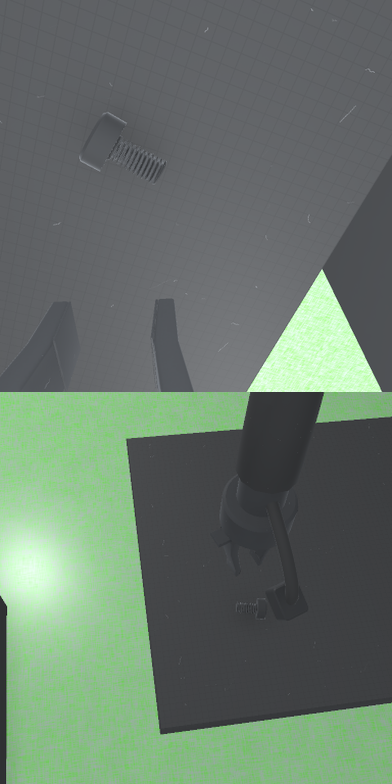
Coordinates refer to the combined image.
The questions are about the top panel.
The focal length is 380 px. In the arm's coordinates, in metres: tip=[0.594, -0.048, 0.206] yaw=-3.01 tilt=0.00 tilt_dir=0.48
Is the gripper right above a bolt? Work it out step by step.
Bolt: pixel (112, 147)
Where the gripper would land: (150, 184)
Error right in the image ~ -0.014 m
Error up in the image ~ 0.035 m
Image right, in the arm's axes = (cos(yaw), sin(yaw)) = (cos(-3.01), sin(-3.01)) = (-0.991, -0.131)
Image up, in the arm's axes = (-sin(yaw), cos(yaw)) = (0.131, -0.991)
Move = error right * image right + error up * image up = -0.014 * (-0.991, -0.131) + 0.035 * (0.131, -0.991) = (0.018, -0.033) m
Goal = tip + move = (0.594, -0.048) + (0.018, -0.033) = (0.612, -0.081) m
Distance to move = sqrt(0.018**2 + (-0.033)**2) = 0.038 m
Lined up (within 0.02 m)? 0.038 >= 0.02, so no
